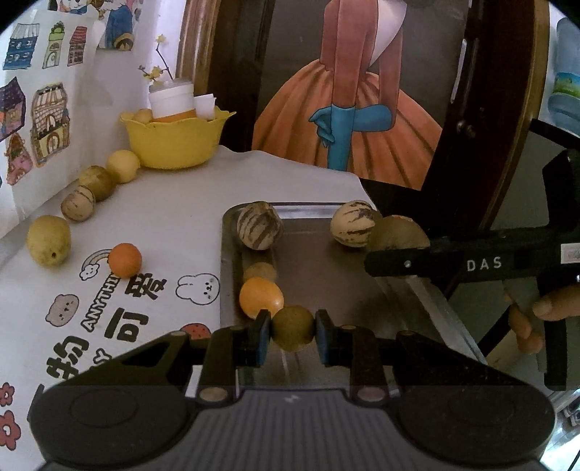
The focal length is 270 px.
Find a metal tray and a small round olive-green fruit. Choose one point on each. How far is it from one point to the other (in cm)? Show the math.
Metal tray: at (326, 286), depth ~ 25.4 cm
Small round olive-green fruit: at (293, 328), depth ~ 13.4 cm
Gap across the image ~ 3.3 cm
Depth gap = 25.4 - 13.4 = 12.0 cm
Straight-line distance = sqrt(gap across the image**2 + depth gap**2) = sqrt(3.3**2 + 12.0**2) = 12.4 cm
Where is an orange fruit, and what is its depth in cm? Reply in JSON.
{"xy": [261, 297], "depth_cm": 19.6}
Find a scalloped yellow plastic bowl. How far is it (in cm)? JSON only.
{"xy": [176, 141], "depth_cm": 37.6}
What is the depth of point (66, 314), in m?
0.16
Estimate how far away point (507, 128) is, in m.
0.55
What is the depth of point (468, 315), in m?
0.74
